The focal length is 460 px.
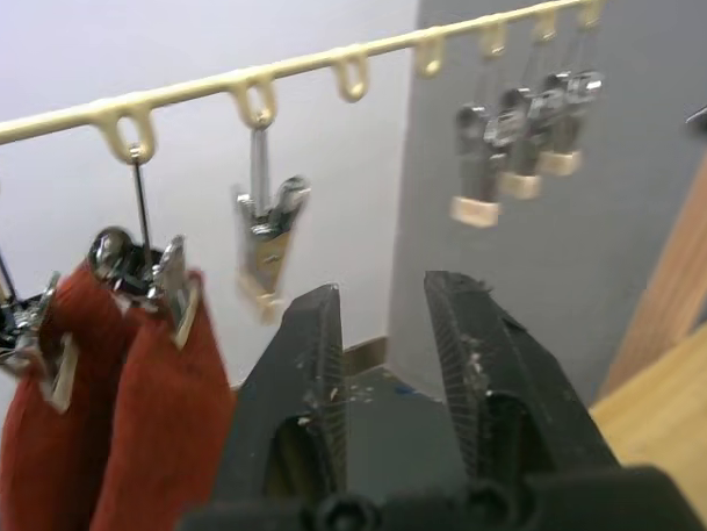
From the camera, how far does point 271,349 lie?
8.0 cm

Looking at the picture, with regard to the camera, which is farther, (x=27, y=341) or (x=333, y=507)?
(x=27, y=341)

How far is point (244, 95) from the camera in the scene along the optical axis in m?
0.130

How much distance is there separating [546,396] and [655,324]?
1.400ft

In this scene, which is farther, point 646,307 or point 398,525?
point 646,307

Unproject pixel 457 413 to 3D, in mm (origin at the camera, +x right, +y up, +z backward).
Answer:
(17, -24, -74)

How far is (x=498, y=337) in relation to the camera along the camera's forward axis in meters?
0.074

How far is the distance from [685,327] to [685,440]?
0.118 m

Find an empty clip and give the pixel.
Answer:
(262, 243)

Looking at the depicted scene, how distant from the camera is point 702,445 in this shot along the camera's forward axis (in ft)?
1.045

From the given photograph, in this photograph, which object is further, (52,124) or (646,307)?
(646,307)

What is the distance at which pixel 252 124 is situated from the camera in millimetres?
146

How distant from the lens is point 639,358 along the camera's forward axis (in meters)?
0.424

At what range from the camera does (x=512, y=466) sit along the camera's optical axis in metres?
0.064

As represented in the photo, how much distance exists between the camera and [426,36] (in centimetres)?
15.0

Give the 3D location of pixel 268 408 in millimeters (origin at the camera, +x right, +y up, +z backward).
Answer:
(-12, -21, -67)

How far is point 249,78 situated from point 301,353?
8.4cm

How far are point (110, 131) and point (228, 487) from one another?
97 mm
